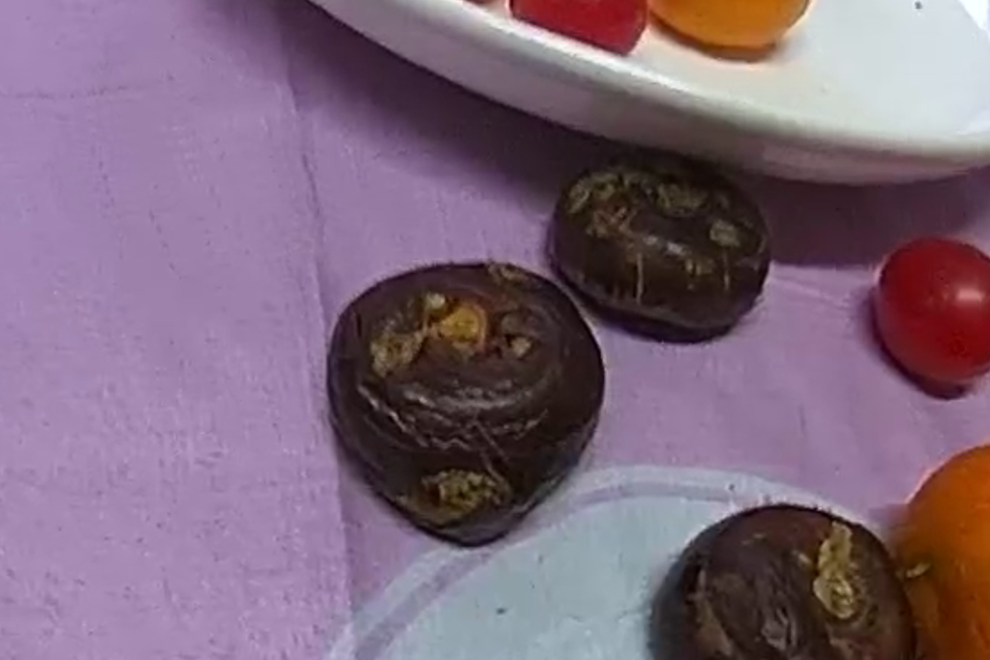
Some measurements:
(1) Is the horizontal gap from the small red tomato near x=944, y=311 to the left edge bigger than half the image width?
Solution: Yes.
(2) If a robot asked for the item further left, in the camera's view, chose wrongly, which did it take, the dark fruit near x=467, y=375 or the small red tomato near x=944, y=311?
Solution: The small red tomato.
